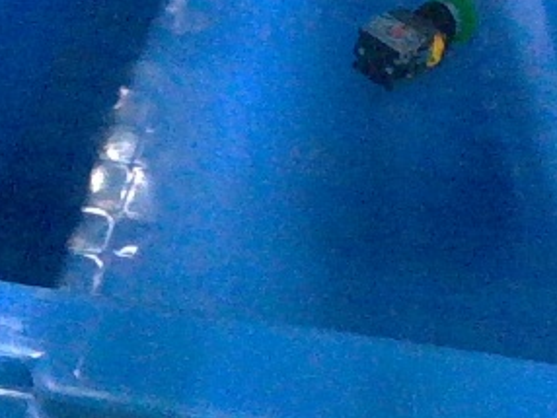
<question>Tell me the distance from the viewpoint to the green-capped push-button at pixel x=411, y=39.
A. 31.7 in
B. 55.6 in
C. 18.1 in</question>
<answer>C.</answer>
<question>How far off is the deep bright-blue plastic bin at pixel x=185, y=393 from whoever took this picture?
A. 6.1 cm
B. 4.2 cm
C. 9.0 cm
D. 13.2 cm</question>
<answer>D.</answer>
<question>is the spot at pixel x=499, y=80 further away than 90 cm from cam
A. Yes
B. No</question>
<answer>B.</answer>
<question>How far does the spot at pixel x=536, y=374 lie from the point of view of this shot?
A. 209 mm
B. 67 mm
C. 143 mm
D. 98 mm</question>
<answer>C.</answer>
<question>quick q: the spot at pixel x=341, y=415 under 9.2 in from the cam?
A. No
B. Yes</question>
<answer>B.</answer>
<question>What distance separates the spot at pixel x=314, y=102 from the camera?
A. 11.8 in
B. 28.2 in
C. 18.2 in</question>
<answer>C.</answer>
